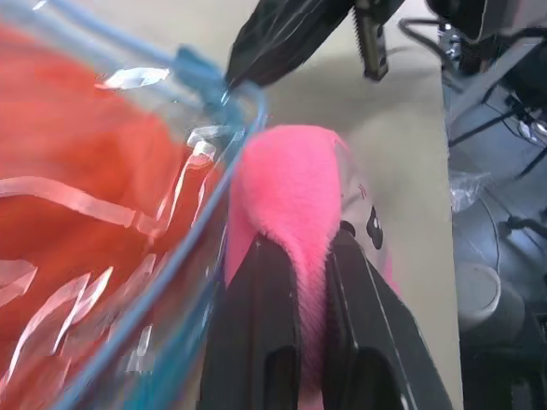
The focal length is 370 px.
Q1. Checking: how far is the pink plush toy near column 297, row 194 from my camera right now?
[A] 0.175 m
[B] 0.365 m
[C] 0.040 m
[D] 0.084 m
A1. D

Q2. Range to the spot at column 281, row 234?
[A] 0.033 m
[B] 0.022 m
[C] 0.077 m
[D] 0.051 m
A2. C

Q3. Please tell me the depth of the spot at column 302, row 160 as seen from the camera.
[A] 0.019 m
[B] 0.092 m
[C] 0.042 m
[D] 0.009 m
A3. B

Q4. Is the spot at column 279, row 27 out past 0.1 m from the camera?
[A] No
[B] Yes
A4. B

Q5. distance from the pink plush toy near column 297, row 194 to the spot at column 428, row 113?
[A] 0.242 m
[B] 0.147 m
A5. A

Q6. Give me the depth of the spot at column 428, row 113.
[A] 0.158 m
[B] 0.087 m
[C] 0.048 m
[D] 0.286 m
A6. D

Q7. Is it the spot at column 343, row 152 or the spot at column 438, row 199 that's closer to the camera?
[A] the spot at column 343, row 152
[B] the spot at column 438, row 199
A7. A

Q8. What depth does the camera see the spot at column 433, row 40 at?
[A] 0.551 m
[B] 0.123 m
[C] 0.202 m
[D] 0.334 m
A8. D

